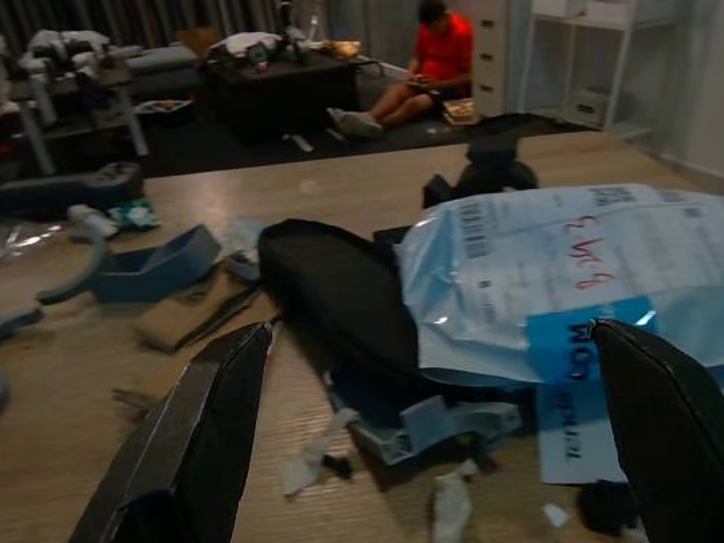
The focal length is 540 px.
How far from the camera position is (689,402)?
0.07 m

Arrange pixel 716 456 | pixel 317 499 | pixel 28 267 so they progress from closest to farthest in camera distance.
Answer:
1. pixel 716 456
2. pixel 317 499
3. pixel 28 267

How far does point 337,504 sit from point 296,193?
0.35m

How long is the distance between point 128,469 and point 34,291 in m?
0.43

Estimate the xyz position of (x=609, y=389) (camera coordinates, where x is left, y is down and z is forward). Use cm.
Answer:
(-4.6, 2.2, 9.8)

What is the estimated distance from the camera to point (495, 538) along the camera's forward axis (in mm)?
223

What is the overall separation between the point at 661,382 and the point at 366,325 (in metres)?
0.22

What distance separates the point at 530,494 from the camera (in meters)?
0.24

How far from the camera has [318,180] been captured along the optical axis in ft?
1.87

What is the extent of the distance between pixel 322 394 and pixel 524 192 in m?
0.17

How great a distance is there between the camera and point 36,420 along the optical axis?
31.2 cm

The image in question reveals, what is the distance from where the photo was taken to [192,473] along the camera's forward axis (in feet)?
0.23

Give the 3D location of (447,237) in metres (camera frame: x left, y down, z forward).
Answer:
(-0.050, -0.019, 0.314)

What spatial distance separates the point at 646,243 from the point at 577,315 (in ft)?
0.20

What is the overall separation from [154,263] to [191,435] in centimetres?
36.1

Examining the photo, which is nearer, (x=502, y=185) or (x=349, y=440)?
(x=349, y=440)

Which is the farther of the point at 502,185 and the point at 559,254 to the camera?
the point at 502,185

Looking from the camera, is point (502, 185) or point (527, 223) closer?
point (527, 223)

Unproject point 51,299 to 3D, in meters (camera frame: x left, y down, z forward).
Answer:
(0.213, 0.019, 0.383)

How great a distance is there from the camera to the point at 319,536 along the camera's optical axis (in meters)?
0.23

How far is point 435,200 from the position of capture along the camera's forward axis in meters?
0.38

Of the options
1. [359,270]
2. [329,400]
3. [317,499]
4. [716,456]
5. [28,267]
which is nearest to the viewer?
[716,456]

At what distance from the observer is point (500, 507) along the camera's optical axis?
0.769ft
